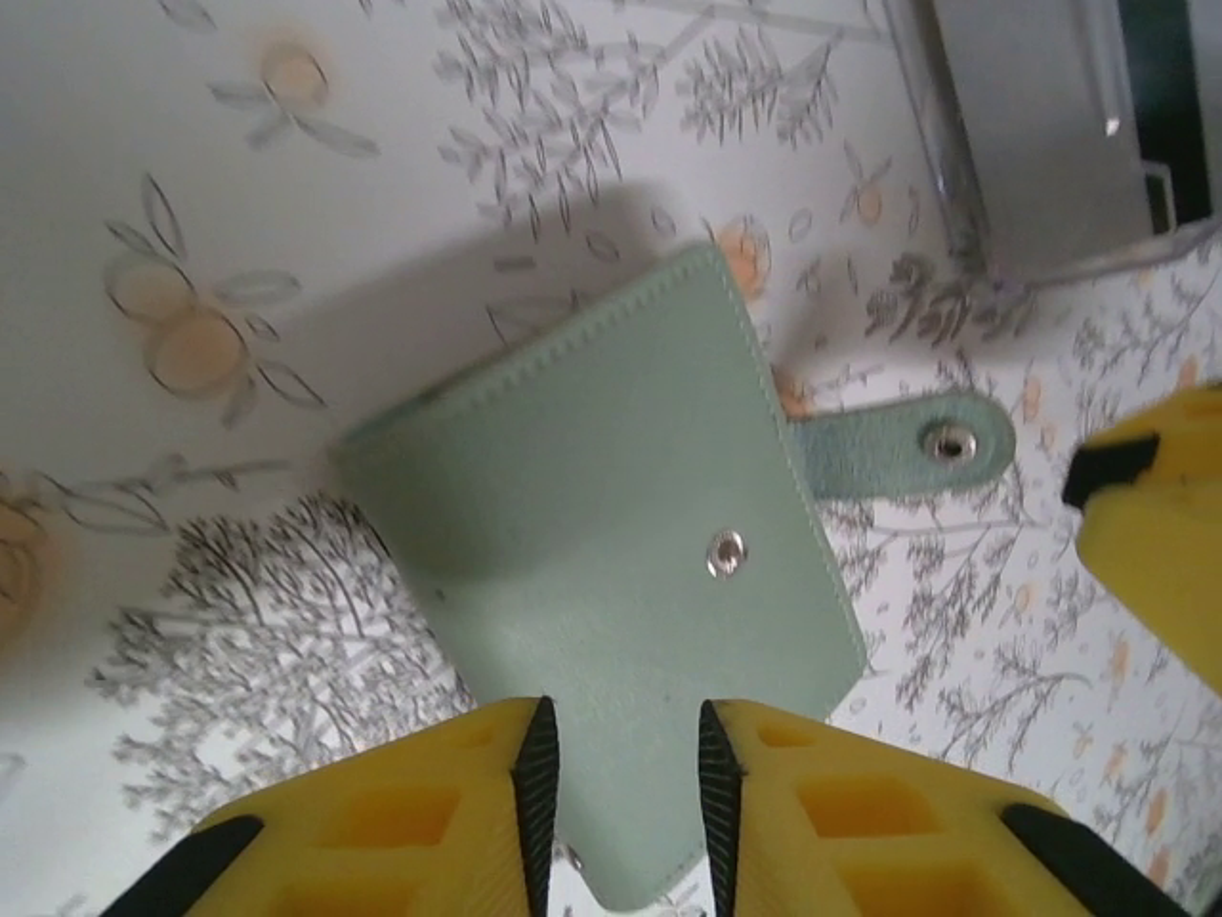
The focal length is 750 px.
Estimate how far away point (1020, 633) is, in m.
0.252
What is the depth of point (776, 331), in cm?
16.9
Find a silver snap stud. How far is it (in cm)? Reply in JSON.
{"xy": [728, 553], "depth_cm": 14.0}
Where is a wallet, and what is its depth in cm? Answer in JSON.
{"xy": [592, 505], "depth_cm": 12.1}
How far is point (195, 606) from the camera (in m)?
0.108
